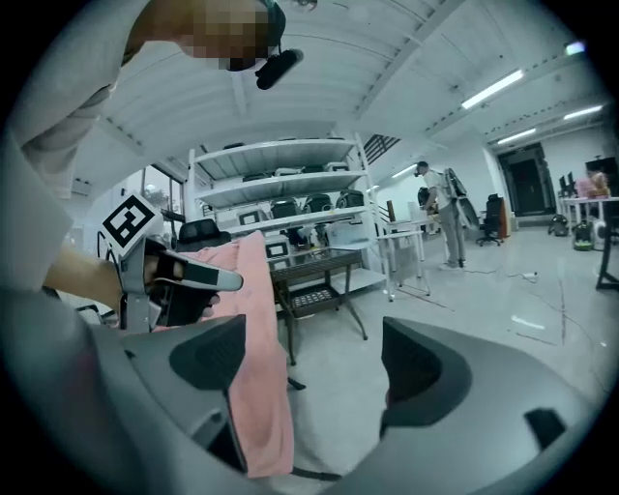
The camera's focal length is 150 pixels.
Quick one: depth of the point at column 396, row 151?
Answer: 3.87 meters.
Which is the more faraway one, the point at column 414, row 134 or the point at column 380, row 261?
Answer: Farther: the point at column 414, row 134
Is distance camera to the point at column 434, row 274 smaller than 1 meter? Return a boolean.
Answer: False
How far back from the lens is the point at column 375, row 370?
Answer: I'd estimate 0.65 meters.
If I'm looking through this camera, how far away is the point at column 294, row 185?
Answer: 1.63 meters.
